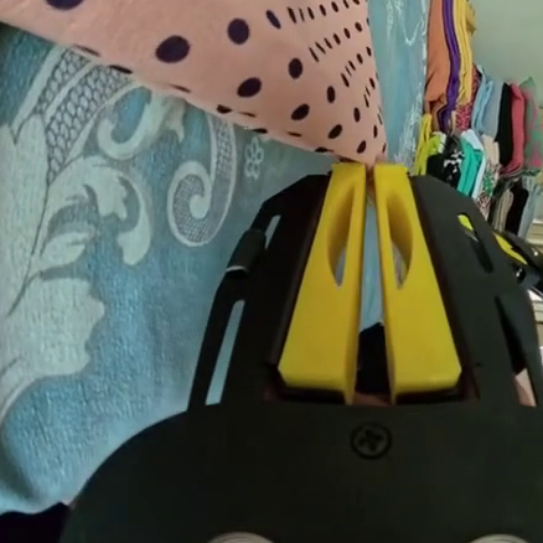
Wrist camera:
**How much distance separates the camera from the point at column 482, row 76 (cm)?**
About 104.1cm.

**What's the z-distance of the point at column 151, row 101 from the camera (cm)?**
About 10.9cm.

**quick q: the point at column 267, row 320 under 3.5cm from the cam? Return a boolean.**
False

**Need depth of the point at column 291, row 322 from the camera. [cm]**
About 7.9cm.

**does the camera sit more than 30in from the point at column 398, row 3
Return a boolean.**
False

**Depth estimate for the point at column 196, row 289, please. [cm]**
About 15.2cm.

